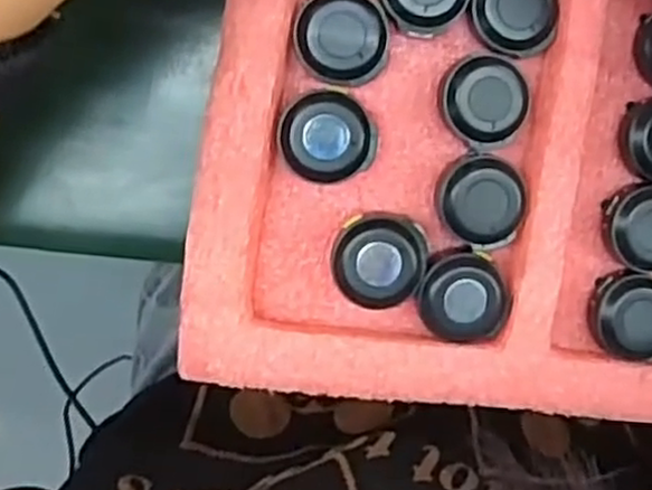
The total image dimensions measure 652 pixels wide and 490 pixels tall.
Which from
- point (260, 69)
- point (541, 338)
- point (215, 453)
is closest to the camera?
point (260, 69)

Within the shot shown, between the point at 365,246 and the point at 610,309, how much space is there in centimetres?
8.6

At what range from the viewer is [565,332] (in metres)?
0.271

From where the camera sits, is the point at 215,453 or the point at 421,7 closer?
the point at 421,7

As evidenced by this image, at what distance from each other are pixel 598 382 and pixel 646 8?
0.419 ft

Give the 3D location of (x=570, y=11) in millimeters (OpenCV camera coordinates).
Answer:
(79, -75, 236)

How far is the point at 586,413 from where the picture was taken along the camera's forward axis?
260mm

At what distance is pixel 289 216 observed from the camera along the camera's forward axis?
0.839 feet

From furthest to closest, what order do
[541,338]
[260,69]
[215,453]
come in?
[215,453] → [541,338] → [260,69]

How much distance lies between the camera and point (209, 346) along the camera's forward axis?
9.73 inches

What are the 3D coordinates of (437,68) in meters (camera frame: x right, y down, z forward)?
(0.037, -0.058, 0.249)

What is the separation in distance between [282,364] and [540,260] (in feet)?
0.284

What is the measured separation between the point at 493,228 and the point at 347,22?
0.080 m

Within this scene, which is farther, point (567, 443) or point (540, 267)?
point (567, 443)

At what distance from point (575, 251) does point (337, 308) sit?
3.28 inches

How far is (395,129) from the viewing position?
252mm

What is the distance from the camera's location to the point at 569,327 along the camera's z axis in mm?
270

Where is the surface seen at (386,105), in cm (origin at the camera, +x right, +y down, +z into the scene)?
(2.0, -4.6, 25.1)

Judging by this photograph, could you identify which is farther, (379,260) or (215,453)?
(215,453)

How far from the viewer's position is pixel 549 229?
247 mm

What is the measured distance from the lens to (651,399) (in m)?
0.261

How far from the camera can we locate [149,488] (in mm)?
275

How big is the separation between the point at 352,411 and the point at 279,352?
0.248 ft
